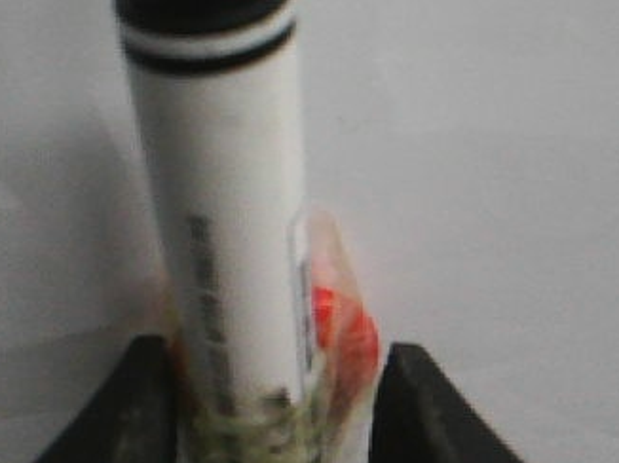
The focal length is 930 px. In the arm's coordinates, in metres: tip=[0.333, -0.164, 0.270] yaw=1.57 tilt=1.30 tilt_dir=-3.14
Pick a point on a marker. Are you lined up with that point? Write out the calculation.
Marker: at (226, 221)
Where the gripper would land if lowered straight down: (278, 408)
Offset right in the picture ~ -0.007 m
Offset up in the picture ~ -0.008 m, ignoring height (the point only appears above the landing spot because of the viewpoint)
Picture right, in the arm's axes = (cos(yaw), sin(yaw)) = (cos(1.57), sin(1.57)) = (0.001, 1.000)
Picture up, in the arm's axes = (-sin(yaw), cos(yaw)) = (-1.000, 0.001)
Move = offset right * picture right + offset up * picture up = -0.007 * (0.001, 1.000) + (-0.008) * (-1.000, 0.001) = (0.008, -0.007) m
Goal = tip + move = (0.333, -0.164) + (0.008, -0.007) = (0.341, -0.171) m
Length of the move = sqrt(0.008**2 + (-0.007)**2) = 0.011 m
Lined up (within 0.02 m)? 0.011 < 0.02, so yes
